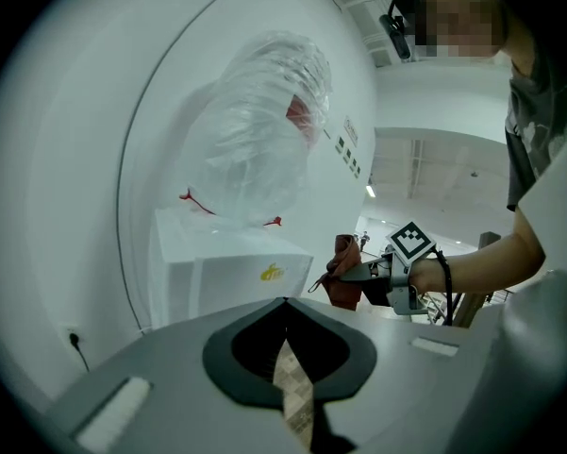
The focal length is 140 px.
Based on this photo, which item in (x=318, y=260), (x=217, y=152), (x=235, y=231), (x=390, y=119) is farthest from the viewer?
(x=390, y=119)

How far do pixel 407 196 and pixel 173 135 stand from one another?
6252mm

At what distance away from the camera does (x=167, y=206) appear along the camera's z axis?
303 millimetres

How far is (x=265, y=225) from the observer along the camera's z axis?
11.69 inches

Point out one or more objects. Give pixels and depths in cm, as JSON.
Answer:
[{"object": "bottle", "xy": [262, 132], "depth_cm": 18.7}, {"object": "dispenser", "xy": [224, 269], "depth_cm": 14.7}, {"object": "cloth", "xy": [342, 269], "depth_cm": 27.5}]

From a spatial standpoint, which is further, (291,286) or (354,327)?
(291,286)

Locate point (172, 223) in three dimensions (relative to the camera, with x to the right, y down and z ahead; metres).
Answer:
(-0.161, -0.006, 0.177)

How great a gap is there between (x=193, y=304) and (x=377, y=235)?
23.126 ft

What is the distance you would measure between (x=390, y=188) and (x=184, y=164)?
5.757 m

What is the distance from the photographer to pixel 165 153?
26.7 centimetres

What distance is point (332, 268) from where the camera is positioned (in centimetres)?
29.3

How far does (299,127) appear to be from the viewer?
0.220 metres

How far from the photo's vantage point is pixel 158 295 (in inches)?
4.45

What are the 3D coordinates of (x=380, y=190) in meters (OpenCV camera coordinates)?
(3.588, -1.381, 4.602)

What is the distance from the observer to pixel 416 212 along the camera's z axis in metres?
4.217

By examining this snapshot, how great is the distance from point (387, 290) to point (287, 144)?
31.1cm

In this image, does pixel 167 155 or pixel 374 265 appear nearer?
pixel 374 265

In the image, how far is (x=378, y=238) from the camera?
567.1cm
